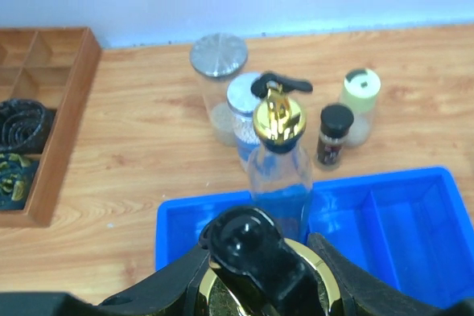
- narrower than 0.91 inches, the small black-capped bottle? (Y/N)
- N
- How far from the camera would you say the blue bin is, in inches? Tell me briefly.
- Looks like 18.6 inches.
- What's the range from the camera to the small black-capped bottle, in inches? Answer in a sentence.
- That's 16.8 inches.
